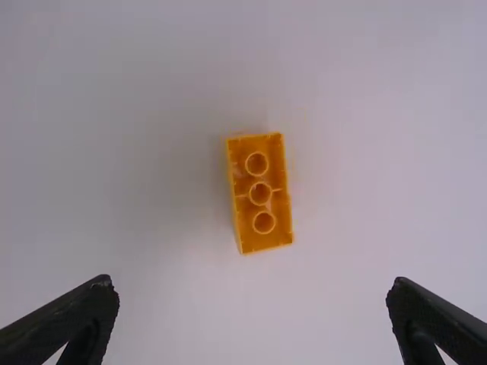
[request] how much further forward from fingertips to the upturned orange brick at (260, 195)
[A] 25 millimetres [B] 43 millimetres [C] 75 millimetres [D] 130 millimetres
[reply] C
